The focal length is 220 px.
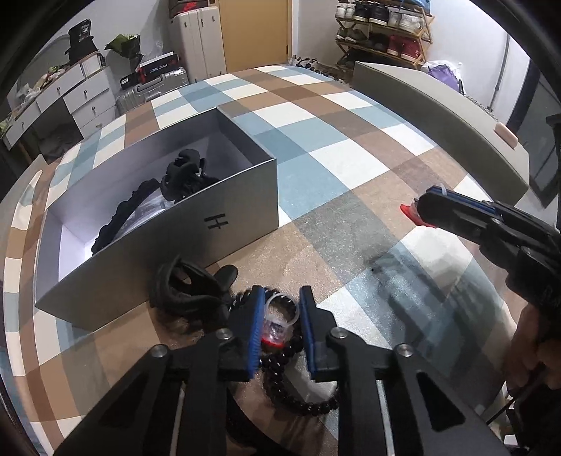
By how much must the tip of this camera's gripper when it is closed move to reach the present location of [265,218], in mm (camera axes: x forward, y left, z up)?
(12, 10, 49)

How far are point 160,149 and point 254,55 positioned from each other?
2245 mm

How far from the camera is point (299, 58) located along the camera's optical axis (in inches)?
59.72

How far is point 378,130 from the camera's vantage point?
0.24 meters

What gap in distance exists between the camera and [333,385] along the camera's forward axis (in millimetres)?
106

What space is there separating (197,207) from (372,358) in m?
0.10

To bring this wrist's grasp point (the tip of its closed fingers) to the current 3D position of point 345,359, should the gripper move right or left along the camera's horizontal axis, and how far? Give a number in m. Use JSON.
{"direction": "right", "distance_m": 0.022}

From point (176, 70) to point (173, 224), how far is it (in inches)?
54.13

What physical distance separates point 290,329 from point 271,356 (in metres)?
0.02

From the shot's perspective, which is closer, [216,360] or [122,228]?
[216,360]

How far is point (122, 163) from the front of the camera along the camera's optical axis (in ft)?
0.44

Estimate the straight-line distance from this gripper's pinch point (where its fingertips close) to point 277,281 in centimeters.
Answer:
1.3

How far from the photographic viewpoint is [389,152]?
0.713 feet

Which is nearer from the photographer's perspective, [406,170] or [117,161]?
[117,161]

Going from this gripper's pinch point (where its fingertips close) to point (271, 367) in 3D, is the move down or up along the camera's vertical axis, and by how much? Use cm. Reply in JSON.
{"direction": "down", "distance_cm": 3.6}

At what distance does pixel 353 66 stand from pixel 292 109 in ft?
4.70

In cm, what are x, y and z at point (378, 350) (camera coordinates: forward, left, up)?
(7.0, -3.8, -4.3)

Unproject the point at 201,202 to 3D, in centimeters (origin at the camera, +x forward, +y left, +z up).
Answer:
(10.1, 3.9, 1.8)

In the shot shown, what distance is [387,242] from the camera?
6.13 inches

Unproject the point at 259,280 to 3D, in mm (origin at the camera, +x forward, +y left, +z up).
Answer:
(141, 14, -27)

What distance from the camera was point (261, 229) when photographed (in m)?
0.15

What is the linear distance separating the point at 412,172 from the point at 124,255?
0.872 feet

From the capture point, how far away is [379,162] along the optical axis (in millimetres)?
206

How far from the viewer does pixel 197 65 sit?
1025mm

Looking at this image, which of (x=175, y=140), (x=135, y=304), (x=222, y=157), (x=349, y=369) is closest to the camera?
(x=349, y=369)

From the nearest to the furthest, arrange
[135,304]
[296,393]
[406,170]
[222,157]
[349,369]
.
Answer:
1. [349,369]
2. [296,393]
3. [135,304]
4. [222,157]
5. [406,170]

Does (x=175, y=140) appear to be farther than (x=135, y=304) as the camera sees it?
Yes
